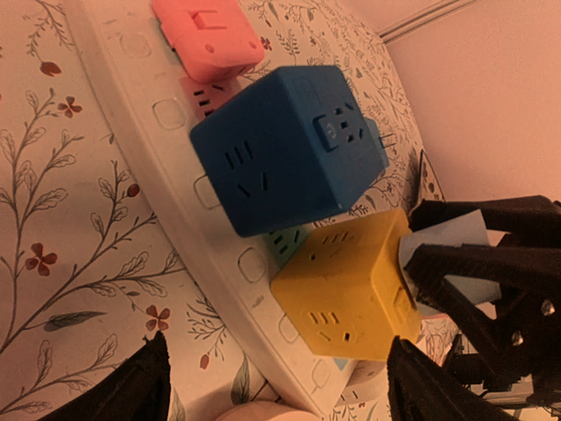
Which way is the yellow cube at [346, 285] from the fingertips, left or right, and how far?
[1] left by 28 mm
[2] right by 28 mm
2
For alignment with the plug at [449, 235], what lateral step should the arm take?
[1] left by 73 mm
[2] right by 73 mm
2
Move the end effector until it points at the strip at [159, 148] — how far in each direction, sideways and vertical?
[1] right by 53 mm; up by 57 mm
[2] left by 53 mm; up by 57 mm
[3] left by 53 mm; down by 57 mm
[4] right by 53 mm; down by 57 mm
2
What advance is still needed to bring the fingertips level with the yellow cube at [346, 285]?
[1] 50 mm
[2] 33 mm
2
